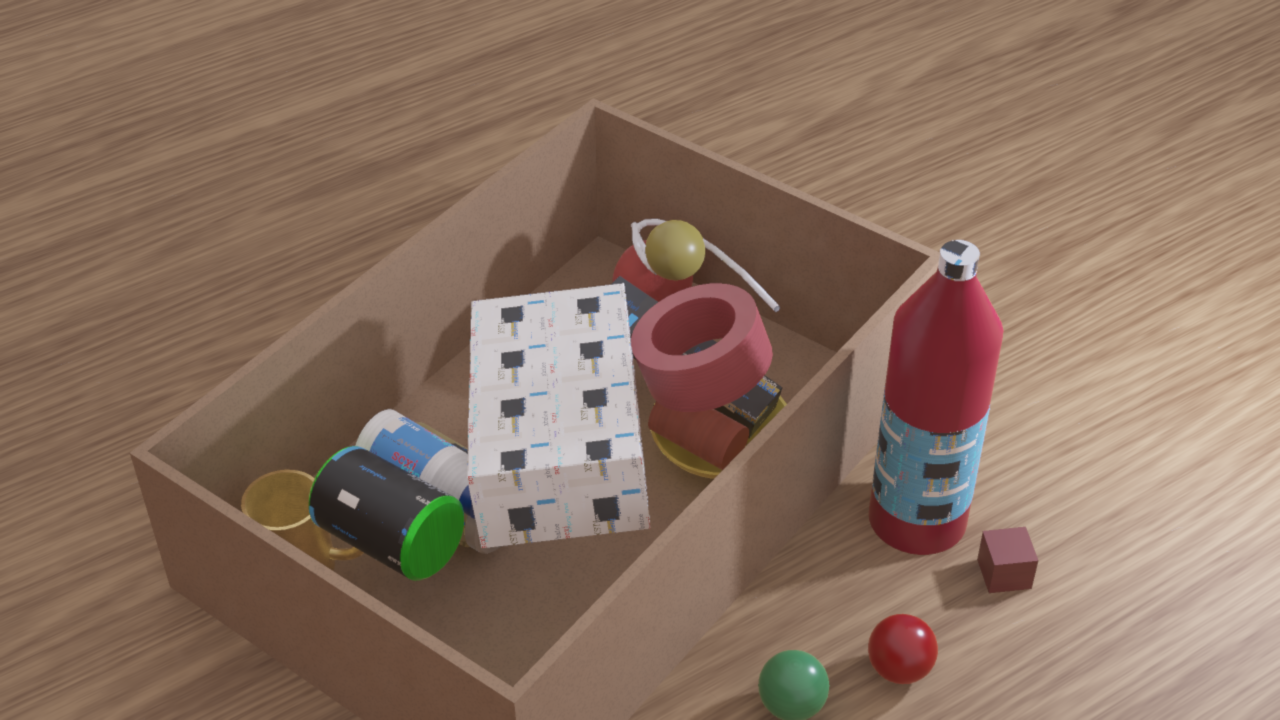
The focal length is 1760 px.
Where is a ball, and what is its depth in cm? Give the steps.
Position in the image: (902, 648)
Edge pixels: (868, 649), (937, 649)
Size in pixels = 937 − 868 = 69 px
True size ≈ 5.5 cm
Depth = focal length × true size ÷ size in pixels = 1760 × 5.5 ÷ 69 = 140.3 cm
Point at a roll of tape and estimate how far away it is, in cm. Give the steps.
Position in the image: (708, 367)
Edge pixels: (641, 370), (762, 325)
Size in pixels = √((762 − 641)² + (370 − 325)²) = 129 px
True size ≈ 10.9 cm
Depth = focal length × true size ÷ size in pixels = 1760 × 10.9 ÷ 129 = 148.7 cm
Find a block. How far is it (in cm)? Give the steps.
Position in the image: (1007, 559)
Edge pixels: (1004, 529), (1010, 590)
Size in pixels = √((1010 − 1004)² + (590 − 529)²) = 61 px
True size ≈ 5.2 cm
Depth = focal length × true size ÷ size in pixels = 1760 × 5.2 ÷ 61 = 150.0 cm
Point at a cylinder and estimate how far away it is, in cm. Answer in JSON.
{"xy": [701, 433], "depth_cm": 156.1}
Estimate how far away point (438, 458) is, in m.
1.459
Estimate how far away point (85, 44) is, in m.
2.123
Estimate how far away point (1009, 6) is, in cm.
217.4
